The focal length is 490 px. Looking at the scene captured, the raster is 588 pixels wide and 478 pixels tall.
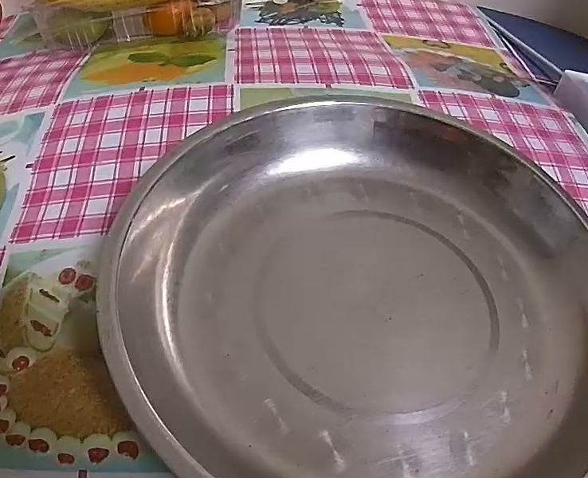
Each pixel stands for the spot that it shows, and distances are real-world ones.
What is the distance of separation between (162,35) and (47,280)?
0.251 metres

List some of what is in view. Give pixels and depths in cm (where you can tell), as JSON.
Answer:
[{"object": "clear plastic box", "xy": [141, 13]}, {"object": "empty steel plate", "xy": [364, 315], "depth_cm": 21.3}]

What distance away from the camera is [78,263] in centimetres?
22.4

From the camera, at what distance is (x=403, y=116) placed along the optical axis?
0.267 metres

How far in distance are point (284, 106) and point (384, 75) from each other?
0.115 m

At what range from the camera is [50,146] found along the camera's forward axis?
0.279 m

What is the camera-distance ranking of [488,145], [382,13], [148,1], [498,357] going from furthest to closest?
1. [382,13]
2. [148,1]
3. [488,145]
4. [498,357]

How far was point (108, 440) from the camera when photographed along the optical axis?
167mm

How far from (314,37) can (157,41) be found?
0.422 ft

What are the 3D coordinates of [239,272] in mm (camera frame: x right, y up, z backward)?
(-25, -15, -222)

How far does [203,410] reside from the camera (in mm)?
172

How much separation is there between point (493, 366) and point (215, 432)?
0.124 metres

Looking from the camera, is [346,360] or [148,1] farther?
[148,1]

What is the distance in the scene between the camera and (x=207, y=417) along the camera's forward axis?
0.170 meters

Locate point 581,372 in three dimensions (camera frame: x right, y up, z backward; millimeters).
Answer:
(133, -53, -191)

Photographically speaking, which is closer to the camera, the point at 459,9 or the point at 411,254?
the point at 411,254

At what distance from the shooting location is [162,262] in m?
0.208

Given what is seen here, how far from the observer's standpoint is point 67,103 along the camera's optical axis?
307 millimetres
